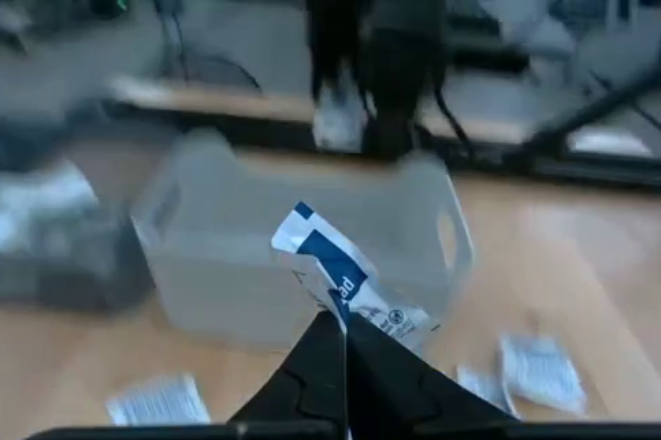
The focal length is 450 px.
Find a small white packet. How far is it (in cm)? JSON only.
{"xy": [162, 402], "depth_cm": 25.2}
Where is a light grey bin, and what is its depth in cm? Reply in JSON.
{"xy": [214, 205], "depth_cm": 36.5}
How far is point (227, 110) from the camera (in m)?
0.570
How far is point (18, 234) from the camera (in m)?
0.315
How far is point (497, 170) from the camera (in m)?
0.483
